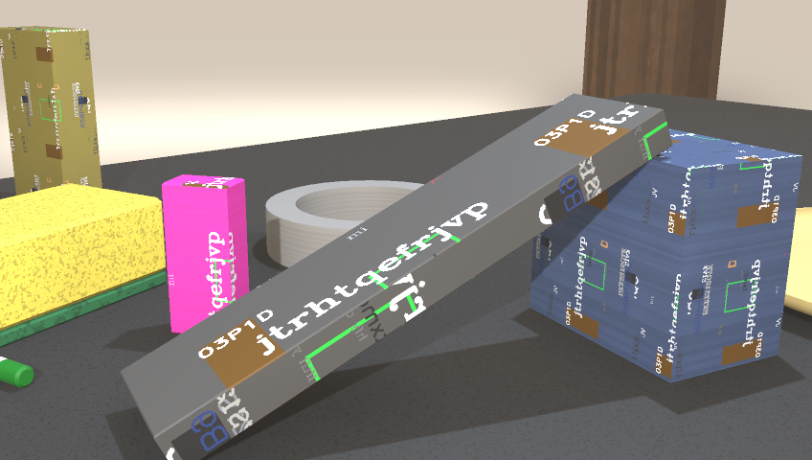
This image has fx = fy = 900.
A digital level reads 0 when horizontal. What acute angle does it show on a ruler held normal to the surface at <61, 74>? approximately 0°
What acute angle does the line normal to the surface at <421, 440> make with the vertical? approximately 0°
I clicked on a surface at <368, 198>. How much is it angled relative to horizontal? approximately 90°
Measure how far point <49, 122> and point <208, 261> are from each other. approximately 23.1 centimetres
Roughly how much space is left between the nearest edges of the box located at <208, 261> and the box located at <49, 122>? approximately 19.8 centimetres
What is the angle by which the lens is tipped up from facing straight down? approximately 74°
